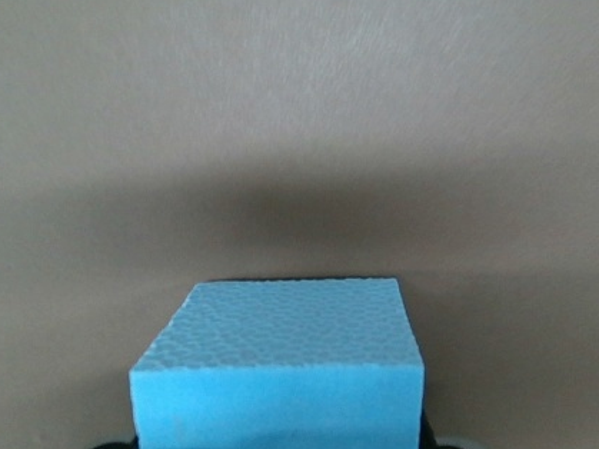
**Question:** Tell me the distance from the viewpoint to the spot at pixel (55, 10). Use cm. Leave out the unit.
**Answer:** 15.9

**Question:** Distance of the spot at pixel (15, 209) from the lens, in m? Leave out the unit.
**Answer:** 0.171

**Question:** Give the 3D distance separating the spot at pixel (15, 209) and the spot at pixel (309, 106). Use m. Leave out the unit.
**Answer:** 0.094

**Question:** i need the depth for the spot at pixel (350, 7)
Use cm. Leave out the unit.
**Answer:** 15.5

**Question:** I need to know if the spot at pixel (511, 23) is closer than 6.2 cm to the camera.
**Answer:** no

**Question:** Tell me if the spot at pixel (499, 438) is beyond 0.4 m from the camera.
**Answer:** no

